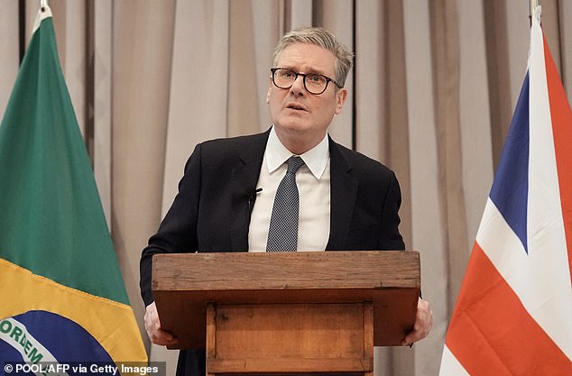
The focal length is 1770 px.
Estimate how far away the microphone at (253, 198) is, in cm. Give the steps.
Edges: (261, 187), (248, 212)
True size across the line of sight ~ 7.8 cm
Size in pixels = sqrt((261 - 248)**2 + (212 - 187)**2) = 28 px
Depth = focal length * true size / size in pixels = 1770 * 7.8 / 28 = 493.1 cm
